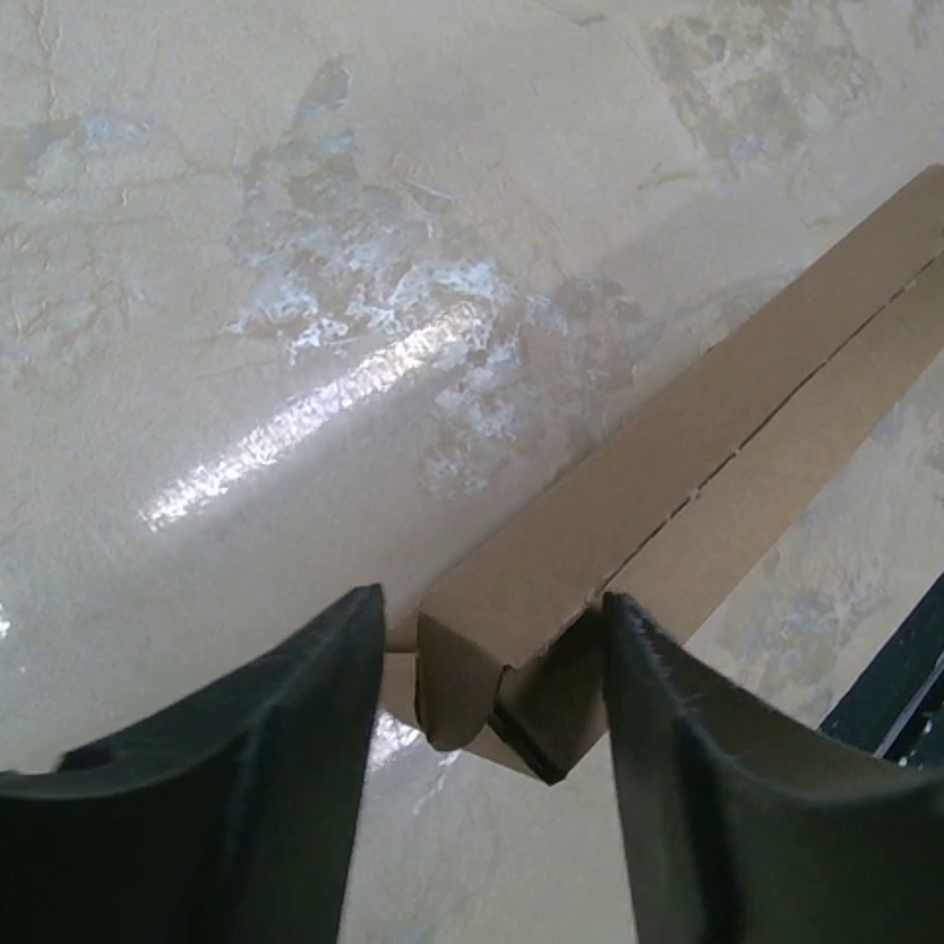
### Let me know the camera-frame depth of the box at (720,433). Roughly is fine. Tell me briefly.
Approximately 16 cm.

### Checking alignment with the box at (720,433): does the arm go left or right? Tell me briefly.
I'm going with right.

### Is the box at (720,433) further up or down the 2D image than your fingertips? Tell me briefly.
The box at (720,433) is further up in the 2D image.

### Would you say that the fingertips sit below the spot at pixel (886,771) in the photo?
No.

